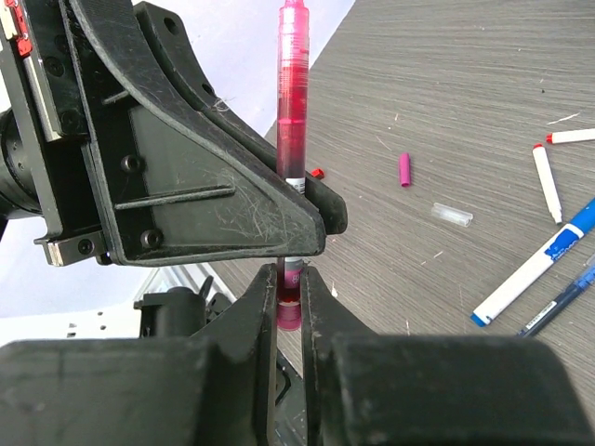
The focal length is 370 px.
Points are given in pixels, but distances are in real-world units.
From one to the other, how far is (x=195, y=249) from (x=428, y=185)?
0.339 metres

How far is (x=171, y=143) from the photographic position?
0.132 meters

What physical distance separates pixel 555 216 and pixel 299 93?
0.304 meters

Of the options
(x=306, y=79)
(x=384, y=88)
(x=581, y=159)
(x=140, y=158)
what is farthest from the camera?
(x=384, y=88)

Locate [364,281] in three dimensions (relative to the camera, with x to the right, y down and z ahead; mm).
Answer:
(82, 61, 415)

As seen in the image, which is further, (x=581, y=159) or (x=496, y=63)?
(x=496, y=63)

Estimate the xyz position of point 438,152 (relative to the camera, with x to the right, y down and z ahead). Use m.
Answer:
(0.168, -0.086, 0.419)

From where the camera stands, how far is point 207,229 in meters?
0.134

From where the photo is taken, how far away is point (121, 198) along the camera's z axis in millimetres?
136

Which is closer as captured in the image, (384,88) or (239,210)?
(239,210)

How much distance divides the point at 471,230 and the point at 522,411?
36.7 centimetres

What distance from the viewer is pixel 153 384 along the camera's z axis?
0.036m

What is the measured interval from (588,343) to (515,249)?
0.295 feet

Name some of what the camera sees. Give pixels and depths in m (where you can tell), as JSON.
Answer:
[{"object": "small magenta cap", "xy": [404, 169], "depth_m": 0.429}, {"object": "short red cap", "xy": [318, 174]}, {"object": "thin dark-blue pen", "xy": [559, 300], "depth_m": 0.287}, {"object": "short clear plastic tube", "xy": [453, 215]}]

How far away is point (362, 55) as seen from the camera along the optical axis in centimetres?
57.8

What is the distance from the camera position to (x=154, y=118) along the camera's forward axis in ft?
0.434

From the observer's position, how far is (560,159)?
33.4 cm

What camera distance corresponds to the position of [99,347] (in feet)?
0.112
